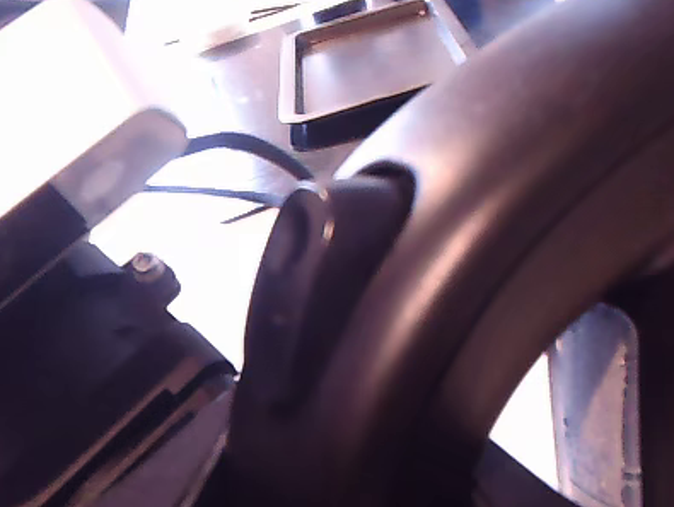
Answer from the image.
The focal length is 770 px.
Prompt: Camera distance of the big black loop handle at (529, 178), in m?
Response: 0.077 metres

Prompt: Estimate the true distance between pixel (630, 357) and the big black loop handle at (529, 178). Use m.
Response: 0.040 metres

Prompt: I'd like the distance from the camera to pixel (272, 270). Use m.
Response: 0.086 metres

